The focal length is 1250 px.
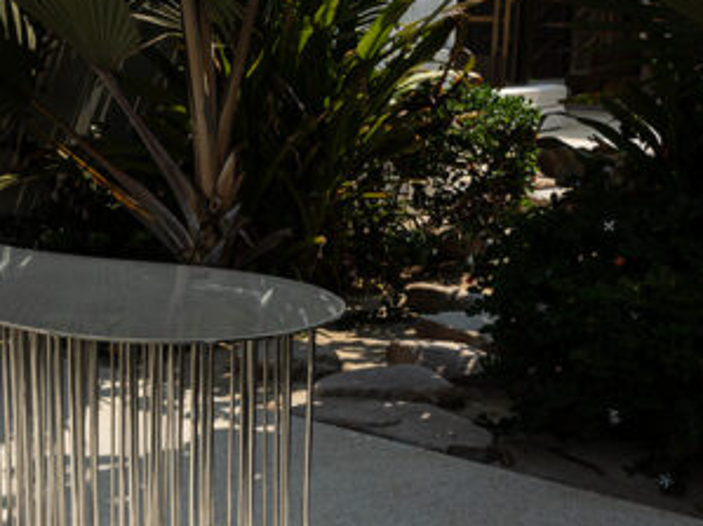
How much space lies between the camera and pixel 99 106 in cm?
499

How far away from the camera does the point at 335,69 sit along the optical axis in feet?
14.4

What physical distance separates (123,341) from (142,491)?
15.0 inches

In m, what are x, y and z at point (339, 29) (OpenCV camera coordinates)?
(-0.05, -0.83, 4.51)

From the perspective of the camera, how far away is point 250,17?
3727 mm

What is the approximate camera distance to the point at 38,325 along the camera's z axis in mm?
1758

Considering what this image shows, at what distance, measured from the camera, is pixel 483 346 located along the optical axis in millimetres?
4488

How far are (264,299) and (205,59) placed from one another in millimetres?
1987

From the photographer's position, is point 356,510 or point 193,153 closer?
point 356,510

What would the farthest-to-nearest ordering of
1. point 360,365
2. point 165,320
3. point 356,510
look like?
point 360,365 > point 356,510 > point 165,320

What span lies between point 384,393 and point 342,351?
570 mm

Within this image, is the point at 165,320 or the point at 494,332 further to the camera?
the point at 494,332

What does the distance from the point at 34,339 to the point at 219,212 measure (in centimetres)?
205

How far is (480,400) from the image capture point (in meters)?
4.01

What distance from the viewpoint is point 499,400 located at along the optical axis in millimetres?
4002

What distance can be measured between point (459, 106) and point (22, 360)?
3.66 meters

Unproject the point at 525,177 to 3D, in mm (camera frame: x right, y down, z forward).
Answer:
(752, -376, 5739)

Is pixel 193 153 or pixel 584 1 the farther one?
pixel 193 153

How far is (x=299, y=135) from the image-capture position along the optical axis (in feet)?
13.6

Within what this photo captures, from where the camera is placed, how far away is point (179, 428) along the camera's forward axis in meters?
1.86

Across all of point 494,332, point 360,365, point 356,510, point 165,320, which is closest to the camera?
point 165,320

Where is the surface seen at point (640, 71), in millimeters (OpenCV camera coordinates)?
(853, -572, 3969)

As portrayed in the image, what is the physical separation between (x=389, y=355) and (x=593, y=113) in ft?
20.4
